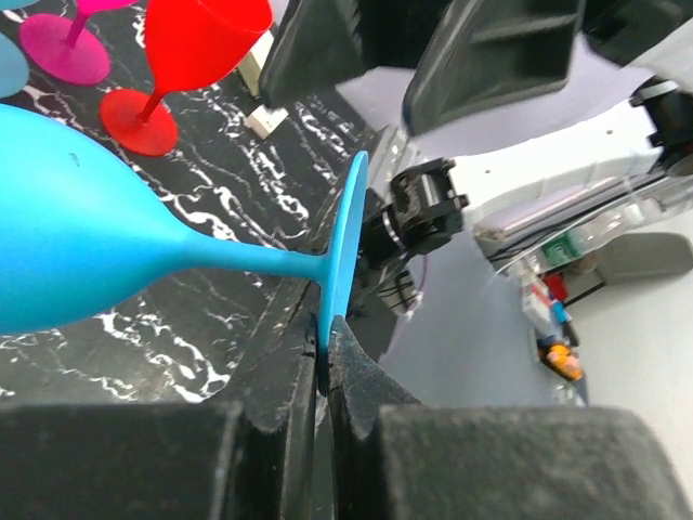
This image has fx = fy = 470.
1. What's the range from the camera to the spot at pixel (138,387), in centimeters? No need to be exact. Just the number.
34
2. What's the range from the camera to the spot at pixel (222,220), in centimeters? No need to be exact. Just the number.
46
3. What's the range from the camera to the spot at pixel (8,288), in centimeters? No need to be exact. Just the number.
13
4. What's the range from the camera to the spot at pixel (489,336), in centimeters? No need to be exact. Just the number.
75
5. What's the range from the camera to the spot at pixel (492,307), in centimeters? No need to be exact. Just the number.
79
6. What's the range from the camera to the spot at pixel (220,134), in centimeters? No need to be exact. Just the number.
51
